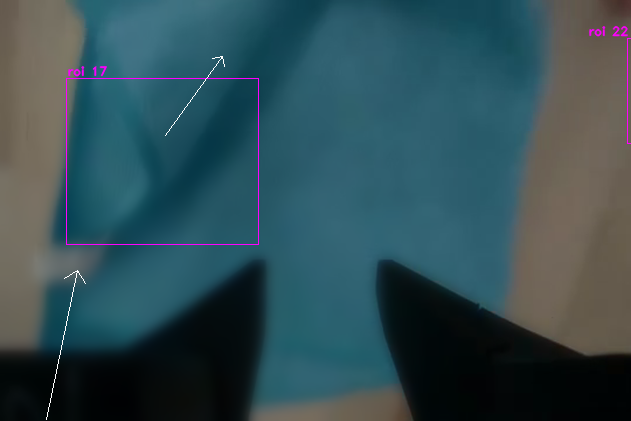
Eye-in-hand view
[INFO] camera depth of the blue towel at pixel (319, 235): 15.9 centimeters
